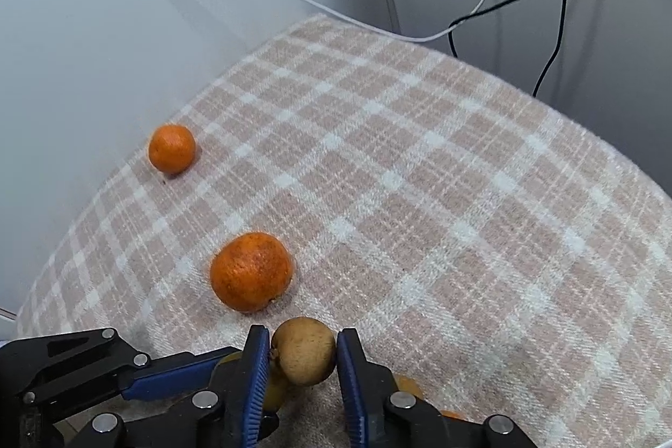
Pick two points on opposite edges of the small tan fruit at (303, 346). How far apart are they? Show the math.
Real size ≈ 2.8 cm
Endpoints: (303, 317), (303, 386)
Apparent size = 386 − 317 = 69 px
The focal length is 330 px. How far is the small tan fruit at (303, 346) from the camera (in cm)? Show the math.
Depth = focal length × real size ÷ apparent size = 330 × 2.8 ÷ 69 = 13.4 cm
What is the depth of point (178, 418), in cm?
6.9
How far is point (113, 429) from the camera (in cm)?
6.1
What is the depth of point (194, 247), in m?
0.198
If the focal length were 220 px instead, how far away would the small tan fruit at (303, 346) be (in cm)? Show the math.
Depth = focal length × real size ÷ apparent size = 220 × 2.8 ÷ 69 = 8.9 cm
